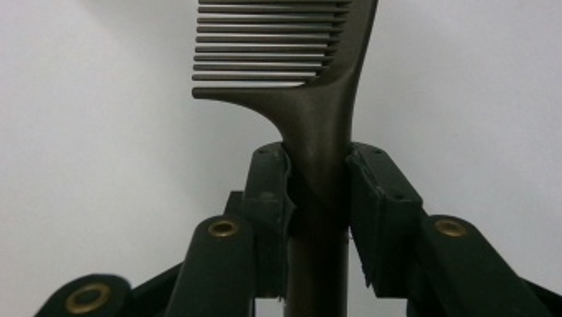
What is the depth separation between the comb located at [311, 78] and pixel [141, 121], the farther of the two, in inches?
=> 3.6 in
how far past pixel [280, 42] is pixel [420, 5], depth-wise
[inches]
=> 4.6 in
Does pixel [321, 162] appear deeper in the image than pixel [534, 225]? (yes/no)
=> no
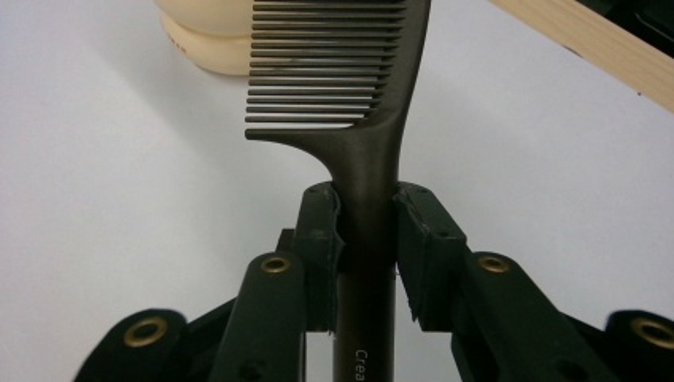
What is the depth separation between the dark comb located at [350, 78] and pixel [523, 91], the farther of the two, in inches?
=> 6.0 in
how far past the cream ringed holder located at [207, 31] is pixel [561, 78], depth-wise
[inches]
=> 2.2 in
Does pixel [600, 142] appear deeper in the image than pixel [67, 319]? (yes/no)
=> yes
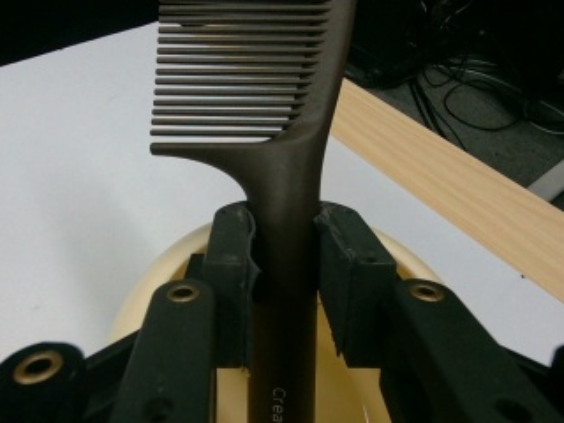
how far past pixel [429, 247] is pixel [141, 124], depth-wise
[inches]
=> 2.0 in
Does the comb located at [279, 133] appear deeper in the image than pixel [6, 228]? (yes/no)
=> no
